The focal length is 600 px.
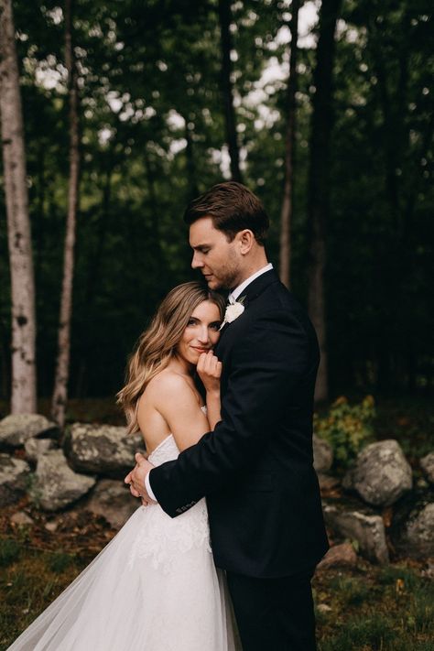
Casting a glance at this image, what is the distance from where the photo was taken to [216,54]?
42.8 ft

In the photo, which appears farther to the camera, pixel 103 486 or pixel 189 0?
pixel 189 0

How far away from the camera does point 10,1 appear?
6.68 metres

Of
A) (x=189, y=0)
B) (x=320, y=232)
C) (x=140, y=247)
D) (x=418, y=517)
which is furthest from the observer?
(x=140, y=247)

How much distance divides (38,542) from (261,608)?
10.7ft

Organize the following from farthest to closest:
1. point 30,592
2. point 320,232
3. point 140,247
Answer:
point 140,247 → point 320,232 → point 30,592

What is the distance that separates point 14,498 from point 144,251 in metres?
10.9

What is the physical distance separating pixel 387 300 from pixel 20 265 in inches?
344

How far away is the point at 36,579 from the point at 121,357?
9.84m

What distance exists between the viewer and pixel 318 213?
1083 centimetres

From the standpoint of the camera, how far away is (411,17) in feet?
24.0

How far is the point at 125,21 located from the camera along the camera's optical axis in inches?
344

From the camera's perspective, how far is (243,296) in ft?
9.65

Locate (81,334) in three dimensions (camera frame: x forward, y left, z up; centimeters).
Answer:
(1385, 314, -21)

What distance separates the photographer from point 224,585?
3.05 m

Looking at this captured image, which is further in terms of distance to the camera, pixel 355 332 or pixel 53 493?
pixel 355 332

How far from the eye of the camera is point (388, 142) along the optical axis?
32.4 ft

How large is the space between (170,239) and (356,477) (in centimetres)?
1100

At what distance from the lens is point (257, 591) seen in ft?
9.01

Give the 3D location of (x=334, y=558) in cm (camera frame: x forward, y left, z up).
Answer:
(538, -106, -210)

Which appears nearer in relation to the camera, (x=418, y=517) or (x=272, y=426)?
(x=272, y=426)

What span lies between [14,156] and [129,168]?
1014cm

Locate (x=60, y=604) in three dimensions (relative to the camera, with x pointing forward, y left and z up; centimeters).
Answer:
(332, 87, -155)
